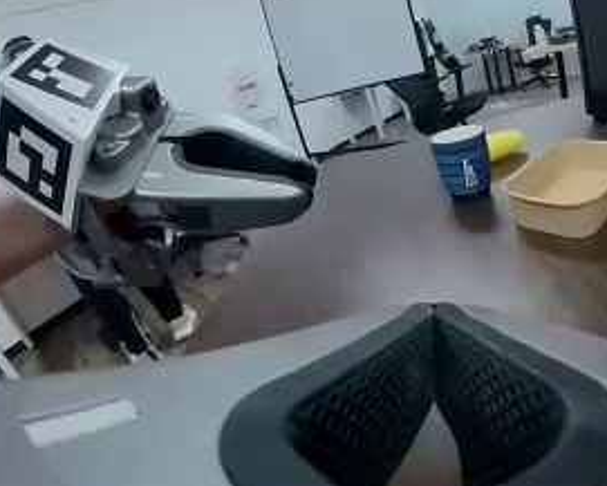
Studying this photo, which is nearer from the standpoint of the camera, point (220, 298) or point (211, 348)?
point (211, 348)

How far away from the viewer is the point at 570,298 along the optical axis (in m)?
0.23

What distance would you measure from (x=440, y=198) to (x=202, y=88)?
3147mm

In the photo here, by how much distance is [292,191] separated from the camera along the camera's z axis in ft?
0.73

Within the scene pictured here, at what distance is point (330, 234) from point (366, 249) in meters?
0.09

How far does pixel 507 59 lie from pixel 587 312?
5.08m

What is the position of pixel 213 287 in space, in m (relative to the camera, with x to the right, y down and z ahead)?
(-0.566, 0.289, 2.349)

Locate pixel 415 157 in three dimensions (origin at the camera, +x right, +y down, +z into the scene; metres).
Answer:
(0.230, -0.174, 0.678)

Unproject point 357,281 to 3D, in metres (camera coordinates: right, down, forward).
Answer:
(0.059, 0.044, 0.398)

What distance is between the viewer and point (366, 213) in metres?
0.54

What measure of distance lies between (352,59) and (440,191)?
1.95 meters

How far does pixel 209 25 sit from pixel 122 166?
3503mm

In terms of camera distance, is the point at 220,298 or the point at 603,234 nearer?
the point at 603,234

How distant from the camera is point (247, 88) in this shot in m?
3.26

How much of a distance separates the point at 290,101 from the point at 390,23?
111.9 cm

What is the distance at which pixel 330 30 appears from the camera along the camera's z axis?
205.4cm

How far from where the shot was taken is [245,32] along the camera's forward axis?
3.20 meters

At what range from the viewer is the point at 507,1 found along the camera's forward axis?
3323mm

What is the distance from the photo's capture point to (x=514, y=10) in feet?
10.92

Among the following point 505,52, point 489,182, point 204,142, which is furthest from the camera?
point 505,52

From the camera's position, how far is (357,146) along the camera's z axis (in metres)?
3.89

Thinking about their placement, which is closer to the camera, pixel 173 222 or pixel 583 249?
pixel 173 222

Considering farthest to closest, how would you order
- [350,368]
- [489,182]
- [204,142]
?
[489,182], [204,142], [350,368]
